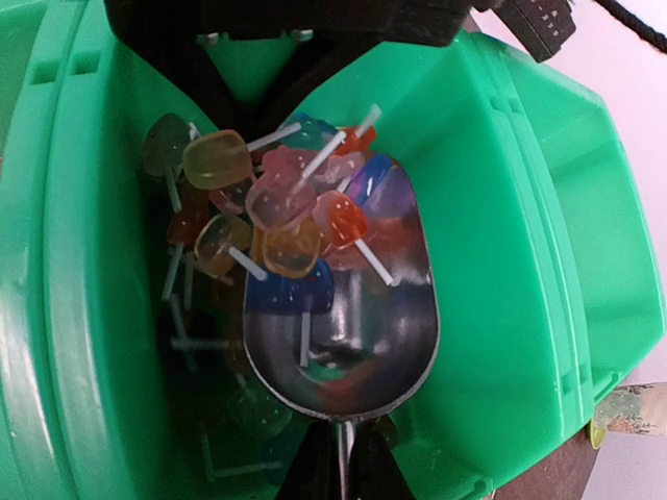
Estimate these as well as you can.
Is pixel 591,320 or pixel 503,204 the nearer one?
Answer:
pixel 503,204
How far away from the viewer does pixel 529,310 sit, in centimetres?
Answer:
8.7
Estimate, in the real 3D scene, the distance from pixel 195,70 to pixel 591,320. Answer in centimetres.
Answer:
22.7
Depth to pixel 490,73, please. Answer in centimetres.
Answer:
10.0
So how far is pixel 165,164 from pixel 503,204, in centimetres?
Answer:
10.5
